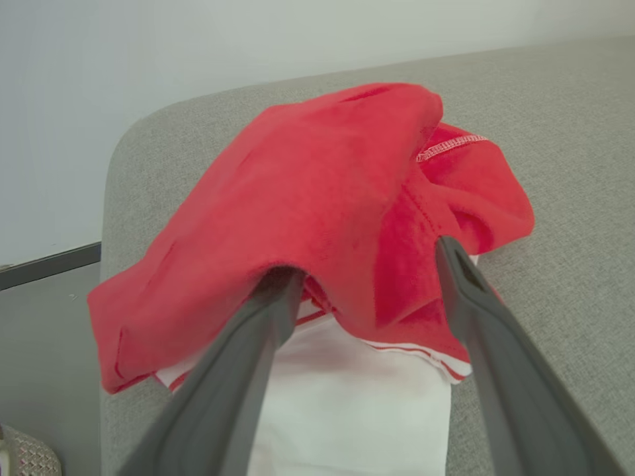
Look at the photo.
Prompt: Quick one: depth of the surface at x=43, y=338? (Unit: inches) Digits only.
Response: 19.8

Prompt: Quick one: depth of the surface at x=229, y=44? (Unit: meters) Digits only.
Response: 0.399

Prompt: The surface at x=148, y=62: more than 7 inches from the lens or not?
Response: Yes.

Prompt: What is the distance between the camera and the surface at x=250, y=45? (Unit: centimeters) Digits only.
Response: 40.3

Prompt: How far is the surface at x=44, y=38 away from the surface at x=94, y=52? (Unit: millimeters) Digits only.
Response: 44

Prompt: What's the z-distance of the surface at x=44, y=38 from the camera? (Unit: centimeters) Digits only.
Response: 35.3

